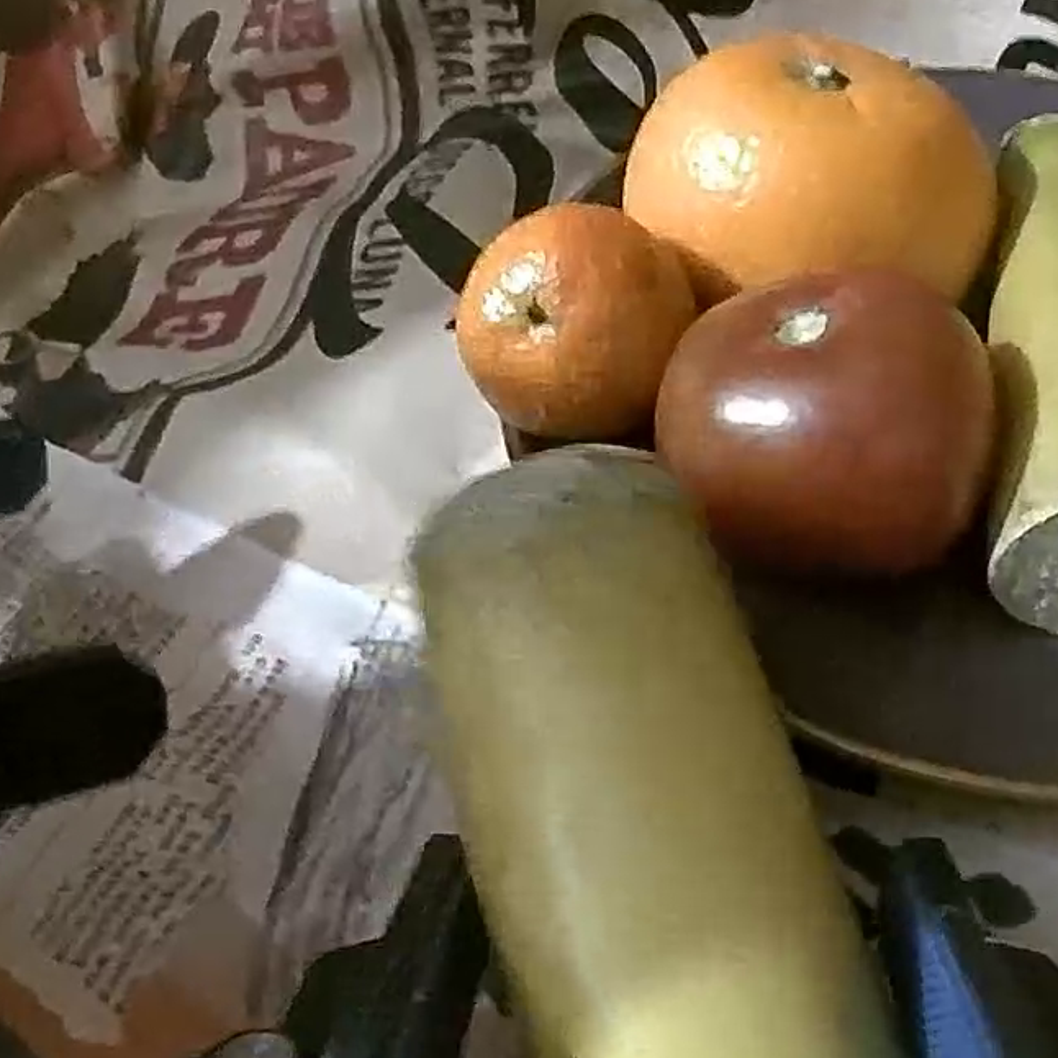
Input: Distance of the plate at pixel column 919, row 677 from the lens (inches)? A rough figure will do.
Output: 5
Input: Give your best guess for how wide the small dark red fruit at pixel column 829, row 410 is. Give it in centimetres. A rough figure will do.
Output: 5
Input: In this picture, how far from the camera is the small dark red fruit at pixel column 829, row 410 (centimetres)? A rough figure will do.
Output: 12
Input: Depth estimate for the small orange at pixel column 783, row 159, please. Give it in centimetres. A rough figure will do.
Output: 15
